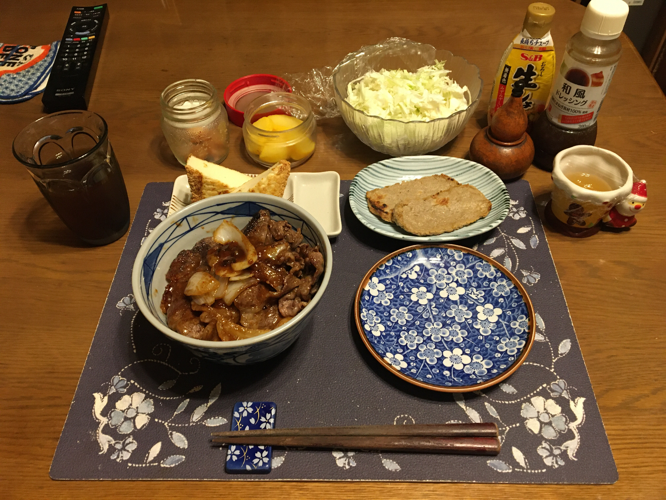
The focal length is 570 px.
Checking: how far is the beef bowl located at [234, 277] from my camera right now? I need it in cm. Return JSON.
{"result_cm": 44.6}
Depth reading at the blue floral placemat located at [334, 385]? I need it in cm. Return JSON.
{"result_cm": 45.8}
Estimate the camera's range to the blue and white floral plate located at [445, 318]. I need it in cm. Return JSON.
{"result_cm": 49.5}
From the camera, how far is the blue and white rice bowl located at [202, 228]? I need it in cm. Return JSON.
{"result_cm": 48.0}
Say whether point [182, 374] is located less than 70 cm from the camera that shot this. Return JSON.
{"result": true}
